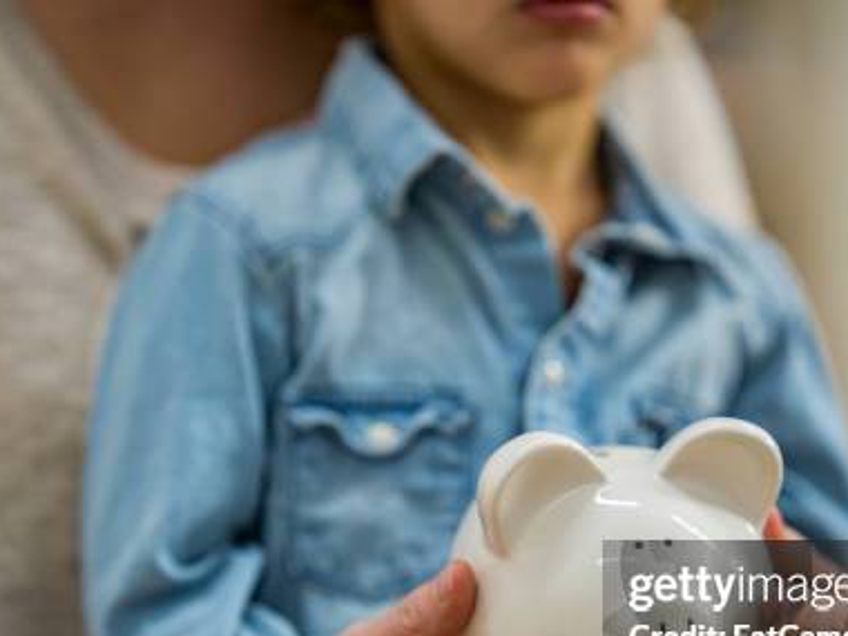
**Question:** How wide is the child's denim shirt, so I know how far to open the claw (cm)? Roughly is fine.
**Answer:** approx. 30 cm

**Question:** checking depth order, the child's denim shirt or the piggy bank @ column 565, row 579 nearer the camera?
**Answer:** the piggy bank

